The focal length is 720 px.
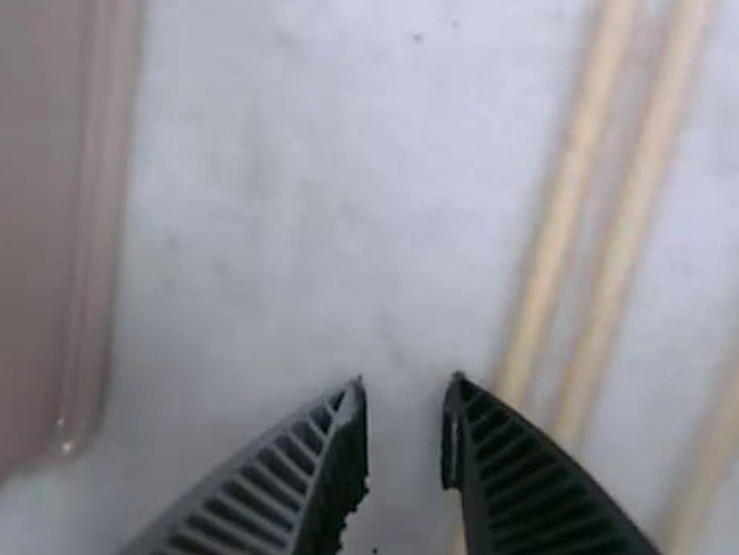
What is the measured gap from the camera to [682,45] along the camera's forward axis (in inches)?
4.23

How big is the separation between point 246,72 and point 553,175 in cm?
5.5

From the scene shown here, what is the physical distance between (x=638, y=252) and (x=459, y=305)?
0.031 m

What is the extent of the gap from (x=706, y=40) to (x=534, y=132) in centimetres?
2.9

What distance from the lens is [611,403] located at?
123 millimetres

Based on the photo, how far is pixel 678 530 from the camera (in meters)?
0.126

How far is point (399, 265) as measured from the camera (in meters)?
0.126

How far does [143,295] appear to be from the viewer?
0.139 metres

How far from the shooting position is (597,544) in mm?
89

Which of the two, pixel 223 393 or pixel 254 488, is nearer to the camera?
pixel 254 488

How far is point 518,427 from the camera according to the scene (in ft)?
0.365

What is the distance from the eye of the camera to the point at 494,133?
118 mm

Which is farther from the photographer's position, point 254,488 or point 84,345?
point 84,345

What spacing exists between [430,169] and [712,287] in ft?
0.164

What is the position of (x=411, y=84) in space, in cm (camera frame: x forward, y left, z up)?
(11.9, -0.7, 3.2)

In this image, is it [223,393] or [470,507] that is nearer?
[470,507]

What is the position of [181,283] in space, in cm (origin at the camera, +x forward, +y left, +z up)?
(13.6, 3.5, -0.1)

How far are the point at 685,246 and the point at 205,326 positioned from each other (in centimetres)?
8.6

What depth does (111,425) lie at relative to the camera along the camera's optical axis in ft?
0.481

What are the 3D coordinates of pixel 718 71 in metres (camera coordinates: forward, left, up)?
(0.108, -0.053, 0.031)

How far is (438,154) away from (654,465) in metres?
0.066
